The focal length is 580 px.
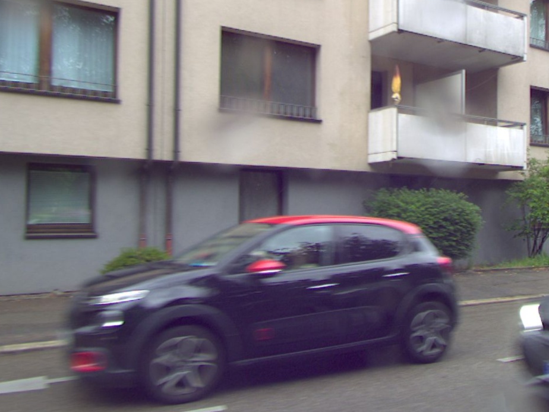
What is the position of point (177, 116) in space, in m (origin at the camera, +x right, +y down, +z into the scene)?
(-1.83, -1.65, 11.49)

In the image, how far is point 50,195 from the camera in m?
11.3

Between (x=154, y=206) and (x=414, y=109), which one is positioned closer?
(x=154, y=206)

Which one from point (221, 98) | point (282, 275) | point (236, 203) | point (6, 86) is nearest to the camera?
point (282, 275)

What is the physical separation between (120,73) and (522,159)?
1016 centimetres

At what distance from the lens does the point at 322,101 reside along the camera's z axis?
13.0 meters

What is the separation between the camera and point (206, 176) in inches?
480

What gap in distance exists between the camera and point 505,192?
15727 millimetres

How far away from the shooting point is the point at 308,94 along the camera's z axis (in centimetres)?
1317

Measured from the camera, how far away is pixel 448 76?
14.0m

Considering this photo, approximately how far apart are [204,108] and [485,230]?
8.73m

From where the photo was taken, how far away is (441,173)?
15173mm

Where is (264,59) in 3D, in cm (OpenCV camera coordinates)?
(-20, -301, 1260)

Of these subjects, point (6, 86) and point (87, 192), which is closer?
point (6, 86)

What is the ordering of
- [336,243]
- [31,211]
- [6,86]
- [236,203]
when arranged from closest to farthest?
[336,243]
[6,86]
[31,211]
[236,203]

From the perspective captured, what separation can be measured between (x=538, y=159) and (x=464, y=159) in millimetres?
3459

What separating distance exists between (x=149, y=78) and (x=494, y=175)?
9.90 meters

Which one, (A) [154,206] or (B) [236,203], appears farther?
(B) [236,203]

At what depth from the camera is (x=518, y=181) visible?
15.5 m

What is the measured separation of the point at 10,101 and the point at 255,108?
452cm

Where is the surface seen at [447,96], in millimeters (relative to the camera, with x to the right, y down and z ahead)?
(4307, -2620, 14122)

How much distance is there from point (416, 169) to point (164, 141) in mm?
6235

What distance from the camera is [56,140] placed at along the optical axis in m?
10.6
